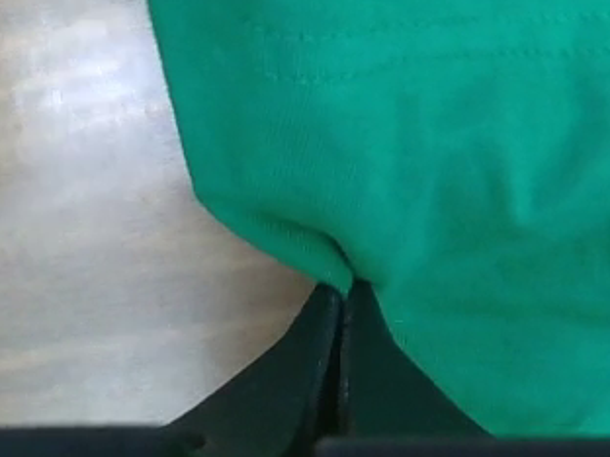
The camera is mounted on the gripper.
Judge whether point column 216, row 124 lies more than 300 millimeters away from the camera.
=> no
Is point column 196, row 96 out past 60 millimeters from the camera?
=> yes
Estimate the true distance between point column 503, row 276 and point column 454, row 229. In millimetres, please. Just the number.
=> 14
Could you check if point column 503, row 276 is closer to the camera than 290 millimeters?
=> yes
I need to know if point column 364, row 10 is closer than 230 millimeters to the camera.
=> yes
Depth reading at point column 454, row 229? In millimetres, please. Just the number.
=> 147
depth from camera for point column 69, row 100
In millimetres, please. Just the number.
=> 148
